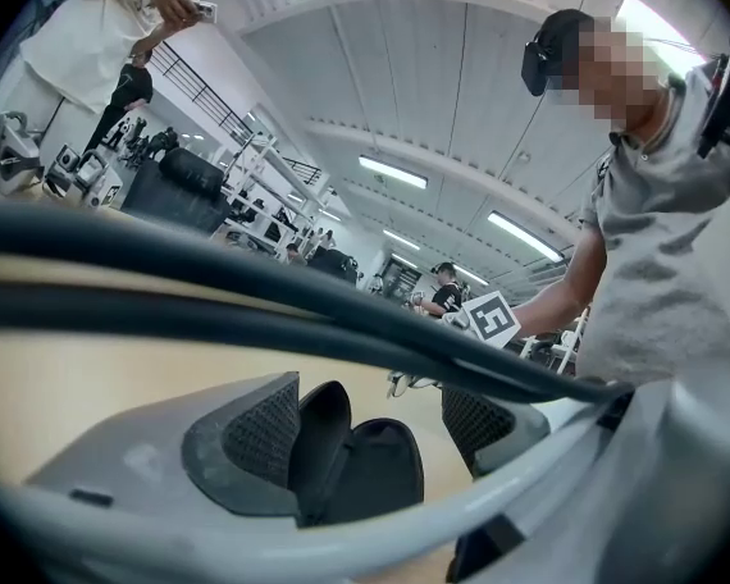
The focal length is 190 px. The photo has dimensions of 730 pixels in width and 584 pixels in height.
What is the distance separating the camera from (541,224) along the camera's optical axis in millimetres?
2031

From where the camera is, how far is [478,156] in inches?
69.23

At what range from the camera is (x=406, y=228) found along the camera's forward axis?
4.342 m

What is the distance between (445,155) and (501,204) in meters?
1.080

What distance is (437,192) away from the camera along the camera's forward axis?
9.587 feet

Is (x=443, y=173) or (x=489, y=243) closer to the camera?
(x=443, y=173)

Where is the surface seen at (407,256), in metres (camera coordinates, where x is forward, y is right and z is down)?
(4.629, 1.056, -0.865)

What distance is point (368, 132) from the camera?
2313 mm

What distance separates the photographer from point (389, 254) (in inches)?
184.76

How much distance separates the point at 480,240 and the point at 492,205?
1269 millimetres

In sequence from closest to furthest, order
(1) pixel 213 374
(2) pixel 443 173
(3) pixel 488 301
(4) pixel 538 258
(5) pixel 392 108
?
(1) pixel 213 374 → (3) pixel 488 301 → (5) pixel 392 108 → (2) pixel 443 173 → (4) pixel 538 258

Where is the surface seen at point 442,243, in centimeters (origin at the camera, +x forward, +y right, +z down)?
(433.7, 185.6, -114.3)

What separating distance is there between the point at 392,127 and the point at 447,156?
833 mm

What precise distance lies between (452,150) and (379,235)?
2624 millimetres

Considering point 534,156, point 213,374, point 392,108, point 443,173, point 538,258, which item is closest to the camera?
point 213,374

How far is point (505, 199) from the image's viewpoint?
1.942 metres

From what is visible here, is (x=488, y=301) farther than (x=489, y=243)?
No

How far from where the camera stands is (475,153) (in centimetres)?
172.3

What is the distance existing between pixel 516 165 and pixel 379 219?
3112 mm

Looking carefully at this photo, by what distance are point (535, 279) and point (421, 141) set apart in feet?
11.096

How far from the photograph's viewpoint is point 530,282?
129.85 inches

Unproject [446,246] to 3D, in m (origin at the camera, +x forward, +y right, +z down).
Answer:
(4.345, 1.957, -1.085)

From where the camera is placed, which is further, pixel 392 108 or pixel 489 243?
pixel 489 243
